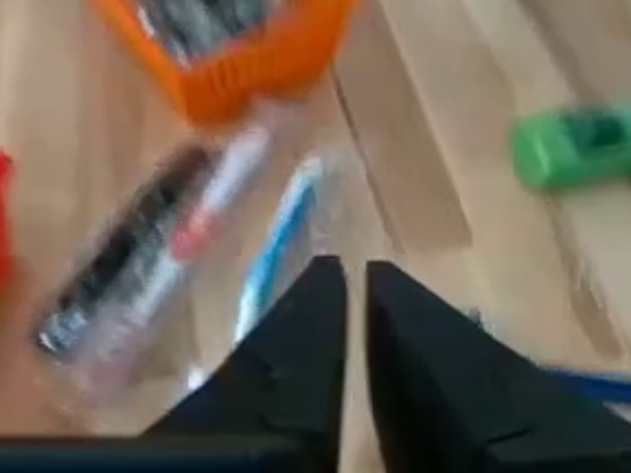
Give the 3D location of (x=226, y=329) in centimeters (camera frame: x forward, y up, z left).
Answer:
(30.6, -3.9, 3.8)

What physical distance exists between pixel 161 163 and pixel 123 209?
0.034 metres

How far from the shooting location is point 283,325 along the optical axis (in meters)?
0.082

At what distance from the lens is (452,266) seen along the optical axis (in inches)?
13.03

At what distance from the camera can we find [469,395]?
0.220ft

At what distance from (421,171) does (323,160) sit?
1.99 inches

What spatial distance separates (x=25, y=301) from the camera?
31.0 cm

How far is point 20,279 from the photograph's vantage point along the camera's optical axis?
316 mm

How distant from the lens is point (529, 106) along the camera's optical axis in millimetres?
395

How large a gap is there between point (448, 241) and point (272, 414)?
28.4cm

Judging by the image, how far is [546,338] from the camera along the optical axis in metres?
0.311

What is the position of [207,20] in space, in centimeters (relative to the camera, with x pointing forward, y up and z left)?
(37.0, 11.5, 5.8)

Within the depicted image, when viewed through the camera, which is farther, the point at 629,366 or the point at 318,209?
the point at 318,209

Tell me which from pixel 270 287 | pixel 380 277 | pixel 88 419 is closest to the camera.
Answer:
pixel 380 277

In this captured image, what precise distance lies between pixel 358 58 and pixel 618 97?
15.0 cm

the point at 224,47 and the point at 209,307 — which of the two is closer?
the point at 209,307

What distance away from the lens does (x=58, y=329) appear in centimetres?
30.1

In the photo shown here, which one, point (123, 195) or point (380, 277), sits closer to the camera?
point (380, 277)

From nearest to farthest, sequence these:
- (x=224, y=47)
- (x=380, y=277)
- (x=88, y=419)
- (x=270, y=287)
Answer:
(x=380, y=277)
(x=88, y=419)
(x=270, y=287)
(x=224, y=47)

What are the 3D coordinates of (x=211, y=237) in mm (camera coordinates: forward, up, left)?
(333, 0, 49)

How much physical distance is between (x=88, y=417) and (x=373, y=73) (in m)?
0.240

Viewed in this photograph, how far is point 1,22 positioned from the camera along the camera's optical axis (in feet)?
1.381

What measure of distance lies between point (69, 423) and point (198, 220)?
0.347ft
